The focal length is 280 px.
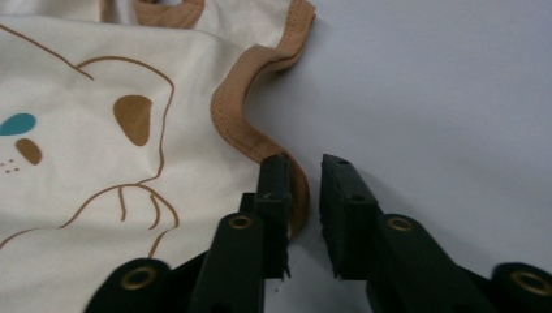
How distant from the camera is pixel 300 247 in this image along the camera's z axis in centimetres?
10.0

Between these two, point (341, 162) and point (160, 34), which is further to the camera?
point (160, 34)

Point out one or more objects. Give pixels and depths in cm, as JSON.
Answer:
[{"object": "bodysuit", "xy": [96, 162], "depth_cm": 11.1}]

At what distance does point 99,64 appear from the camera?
12.4cm

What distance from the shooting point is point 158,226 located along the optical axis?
0.095 metres

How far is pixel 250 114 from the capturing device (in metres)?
0.130

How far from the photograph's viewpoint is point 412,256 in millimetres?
57

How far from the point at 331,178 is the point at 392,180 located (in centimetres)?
4.5

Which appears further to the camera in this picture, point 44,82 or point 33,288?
point 44,82

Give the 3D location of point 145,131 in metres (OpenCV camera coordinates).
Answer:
(-0.053, -0.010, 0.114)

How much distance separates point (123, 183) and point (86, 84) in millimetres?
55

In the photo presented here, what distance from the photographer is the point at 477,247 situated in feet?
0.330

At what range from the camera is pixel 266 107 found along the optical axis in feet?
0.428

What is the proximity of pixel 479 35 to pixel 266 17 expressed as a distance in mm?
108

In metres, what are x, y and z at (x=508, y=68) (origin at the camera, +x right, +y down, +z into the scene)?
(0.109, -0.041, 0.131)

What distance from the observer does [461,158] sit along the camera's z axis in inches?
4.51

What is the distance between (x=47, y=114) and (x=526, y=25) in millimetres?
230

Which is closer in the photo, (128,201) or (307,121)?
(128,201)
